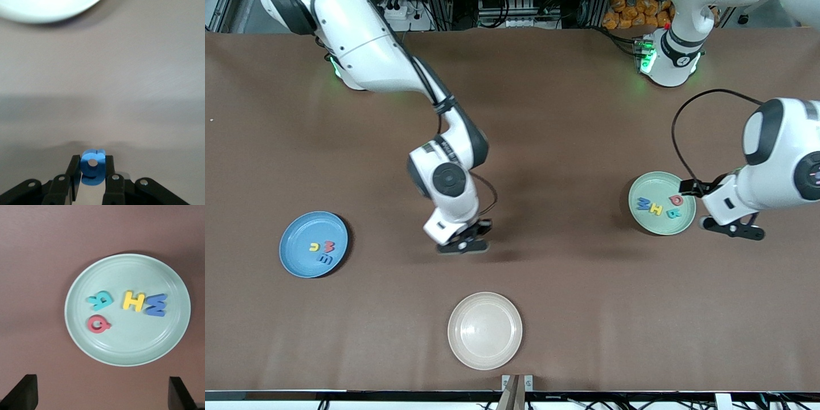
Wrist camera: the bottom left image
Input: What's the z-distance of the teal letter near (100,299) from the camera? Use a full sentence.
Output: Relative to the camera, the teal letter near (100,299) sits at a depth of 358 mm.
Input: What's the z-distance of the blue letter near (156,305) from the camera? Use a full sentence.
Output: Relative to the camera, the blue letter near (156,305) sits at a depth of 366 mm.
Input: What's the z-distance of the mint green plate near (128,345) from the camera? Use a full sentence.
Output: Relative to the camera, the mint green plate near (128,345) sits at a depth of 401 mm.
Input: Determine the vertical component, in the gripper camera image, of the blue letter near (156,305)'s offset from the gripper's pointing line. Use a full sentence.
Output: The up/down move of the end effector in its own frame that lines it up with the blue letter near (156,305) is 41 mm up.
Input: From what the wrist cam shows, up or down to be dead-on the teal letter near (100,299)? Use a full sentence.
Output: To aim directly at the teal letter near (100,299), the end effector must shift, in its own camera frame, up.
